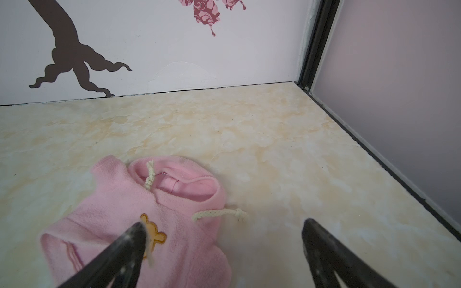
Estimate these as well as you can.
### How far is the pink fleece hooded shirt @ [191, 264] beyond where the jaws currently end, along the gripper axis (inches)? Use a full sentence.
Projected onto the approach axis, the distance from the fingertips to the pink fleece hooded shirt @ [191, 264] comes to 1.1 in.

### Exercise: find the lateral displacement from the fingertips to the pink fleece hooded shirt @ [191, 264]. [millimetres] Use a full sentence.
Laterally, the pink fleece hooded shirt @ [191, 264] lies away from the gripper tips by 30 mm left.

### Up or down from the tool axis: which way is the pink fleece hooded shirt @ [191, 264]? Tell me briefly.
You'd move down.

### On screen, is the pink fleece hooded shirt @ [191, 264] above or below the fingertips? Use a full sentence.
In the camera image, the pink fleece hooded shirt @ [191, 264] is below the fingertips.

